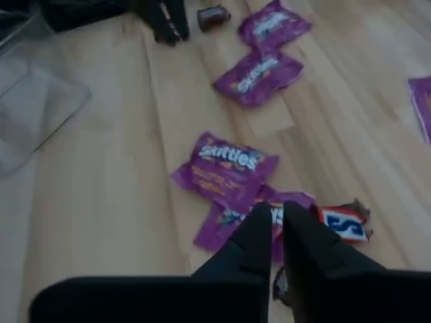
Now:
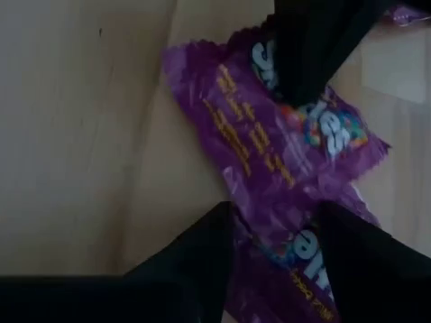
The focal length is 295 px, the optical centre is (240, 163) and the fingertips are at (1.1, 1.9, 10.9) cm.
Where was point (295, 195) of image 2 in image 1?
[248, 192]
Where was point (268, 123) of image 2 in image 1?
[219, 173]
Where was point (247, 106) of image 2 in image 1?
[209, 173]
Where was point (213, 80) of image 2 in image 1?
[192, 173]
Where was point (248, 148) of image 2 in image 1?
[218, 185]
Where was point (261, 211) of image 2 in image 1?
[241, 206]
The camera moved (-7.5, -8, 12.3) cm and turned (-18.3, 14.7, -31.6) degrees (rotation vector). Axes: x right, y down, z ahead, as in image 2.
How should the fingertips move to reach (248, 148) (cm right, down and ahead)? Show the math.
In image 1: (218, 185)
Lens distortion: small
With the camera's turn undone = (218, 185) rotated by (18.3, -14.7, 31.6) degrees = (158, 54)
Shift in y = 54 − 148 = -94 px
Pixels from centre = 54 − 163 = -109 px
Depth = (focal length × move down − pixels from centre × move ahead) ÷ shift = (295 × (-8) − (-109) × 12.3) ÷ (-94) = (-2360 − (-1340.7)) ÷ (-94) = -1019.3 ÷ (-94) = 10.8 cm
Right of the camera = (x − centre x) × depth ÷ focal length = (248 − 240) × 10.8 ÷ 295 = 0.3 cm
Down from the camera = (y − centre y) × depth ÷ focal length = (148 − 163) × 10.8 ÷ 295 = -0.5 cm
Offset = (right, down, depth) − fingertips = (0.3, -0.5, 10.8) − (1.1, 1.9, 10.9) = (-0.8, -2.4, -0.1) cm
Between the fingers? no
